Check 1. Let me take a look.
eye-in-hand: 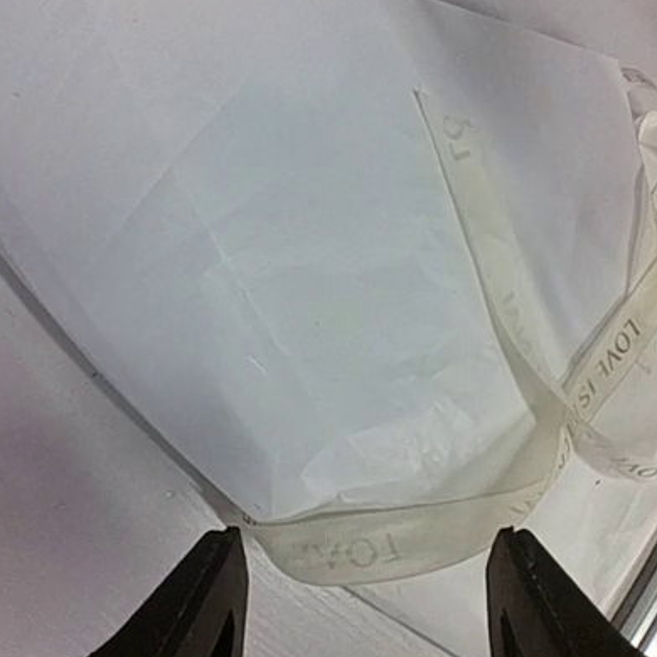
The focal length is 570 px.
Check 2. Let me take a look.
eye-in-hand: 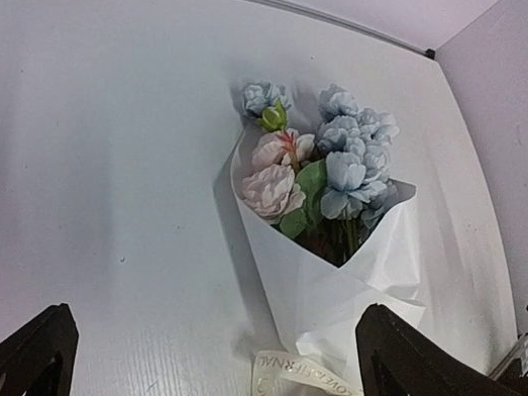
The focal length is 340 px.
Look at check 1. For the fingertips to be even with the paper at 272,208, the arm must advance 8.0 centimeters.
